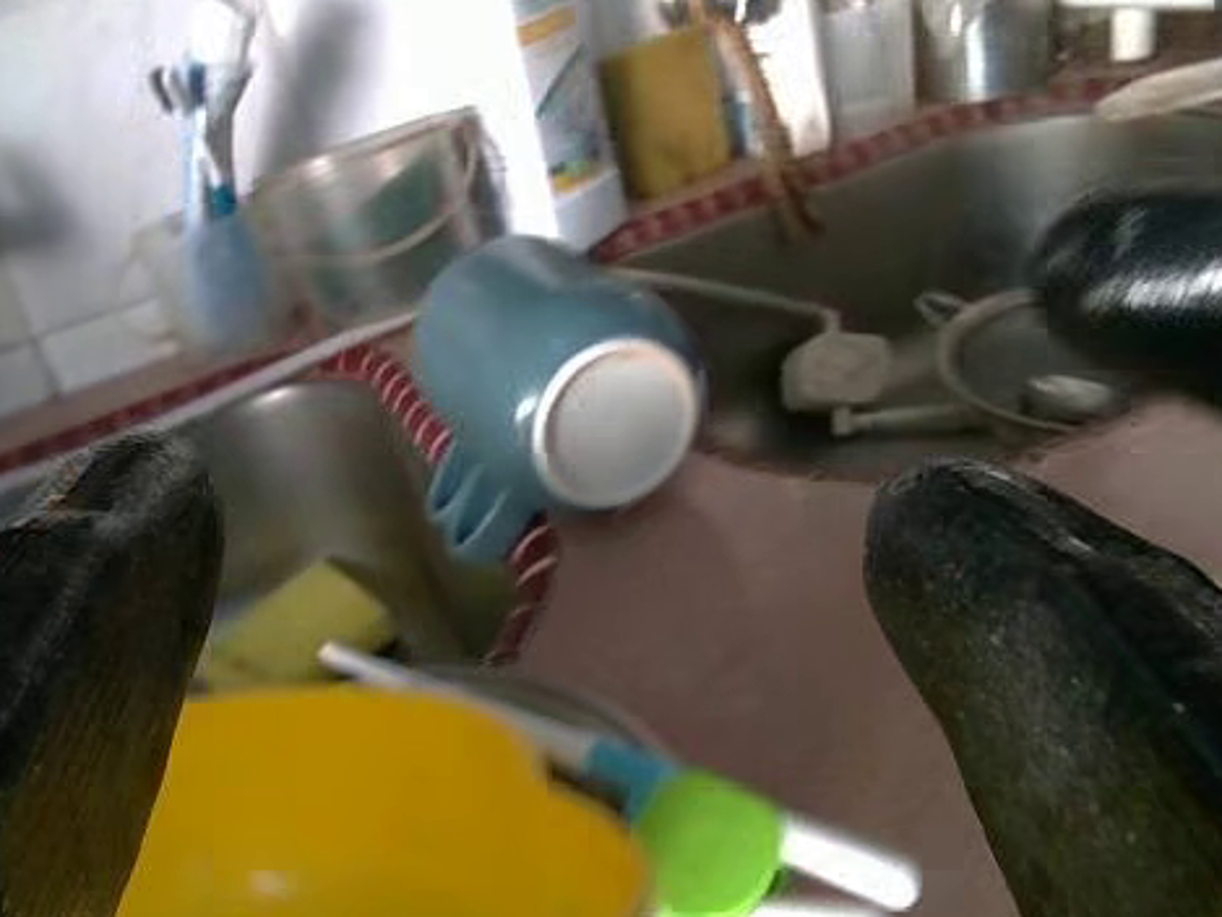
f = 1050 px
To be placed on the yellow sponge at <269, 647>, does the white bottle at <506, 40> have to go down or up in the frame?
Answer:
down
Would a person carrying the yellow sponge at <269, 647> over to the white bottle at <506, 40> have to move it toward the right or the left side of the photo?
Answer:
right
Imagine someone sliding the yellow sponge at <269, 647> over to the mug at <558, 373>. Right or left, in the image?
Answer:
right
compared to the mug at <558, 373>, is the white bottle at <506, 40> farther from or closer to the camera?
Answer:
farther
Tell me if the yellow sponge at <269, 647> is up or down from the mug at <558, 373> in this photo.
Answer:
down
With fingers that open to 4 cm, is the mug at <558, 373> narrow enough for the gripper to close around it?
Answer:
no
